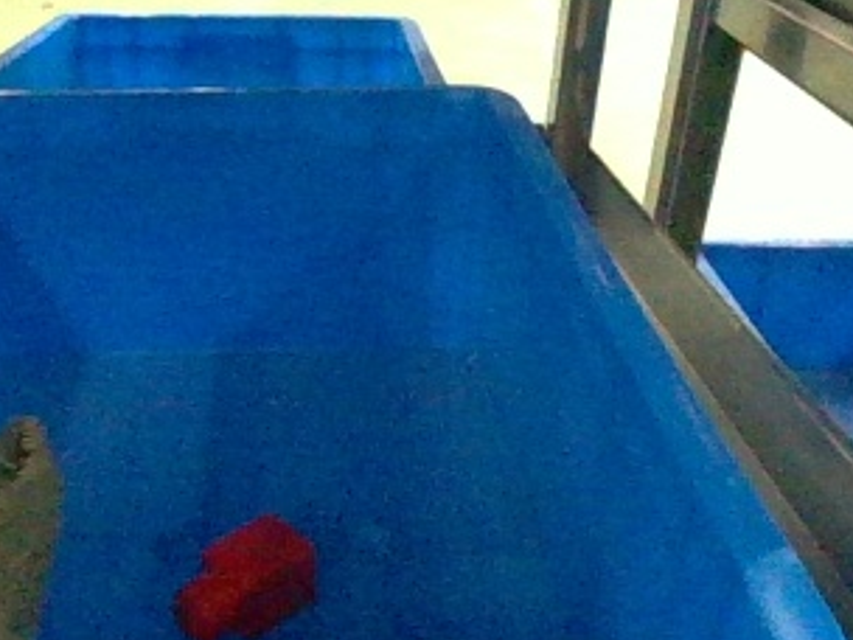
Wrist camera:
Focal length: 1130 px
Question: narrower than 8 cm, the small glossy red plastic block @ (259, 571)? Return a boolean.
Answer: True

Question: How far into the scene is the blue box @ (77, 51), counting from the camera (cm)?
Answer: 101.9

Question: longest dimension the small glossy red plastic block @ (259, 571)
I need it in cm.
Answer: 6.0

